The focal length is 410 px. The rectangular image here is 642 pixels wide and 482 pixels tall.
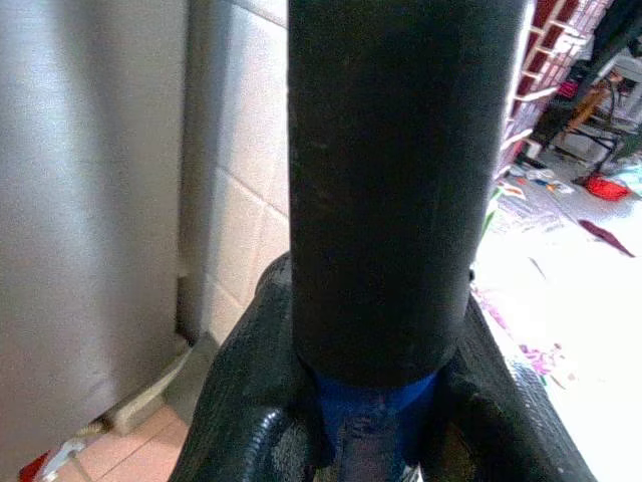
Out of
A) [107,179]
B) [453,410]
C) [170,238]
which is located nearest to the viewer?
[453,410]

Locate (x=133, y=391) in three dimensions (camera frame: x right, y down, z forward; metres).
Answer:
(-0.351, 0.290, 0.765)

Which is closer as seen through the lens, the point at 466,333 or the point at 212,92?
the point at 466,333

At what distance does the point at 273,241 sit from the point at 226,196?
11.0 cm

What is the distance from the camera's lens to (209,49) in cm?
51.5

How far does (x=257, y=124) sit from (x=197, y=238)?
26.3 cm

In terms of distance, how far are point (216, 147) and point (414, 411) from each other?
591mm

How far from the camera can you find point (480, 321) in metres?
0.067

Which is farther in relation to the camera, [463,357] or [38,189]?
[38,189]

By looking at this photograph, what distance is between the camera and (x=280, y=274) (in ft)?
0.252

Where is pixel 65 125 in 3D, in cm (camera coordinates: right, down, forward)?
(-25.1, -10.9, 40.1)

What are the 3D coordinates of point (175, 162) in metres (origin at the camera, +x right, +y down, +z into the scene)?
(-0.191, -0.097, 0.535)

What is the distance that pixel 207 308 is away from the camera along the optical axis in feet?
2.676

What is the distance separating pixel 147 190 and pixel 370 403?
52.8 cm

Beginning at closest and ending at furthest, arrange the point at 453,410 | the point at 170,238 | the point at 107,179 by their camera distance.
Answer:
the point at 453,410 → the point at 107,179 → the point at 170,238

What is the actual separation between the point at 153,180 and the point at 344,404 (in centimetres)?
52.2

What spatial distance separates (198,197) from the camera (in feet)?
2.151

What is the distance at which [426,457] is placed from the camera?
6.9 cm

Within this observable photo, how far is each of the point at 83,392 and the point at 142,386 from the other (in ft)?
0.477

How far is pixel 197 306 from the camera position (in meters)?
0.828

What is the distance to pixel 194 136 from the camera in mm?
586

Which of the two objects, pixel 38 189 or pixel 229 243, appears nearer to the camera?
pixel 38 189

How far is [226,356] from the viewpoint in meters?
0.065
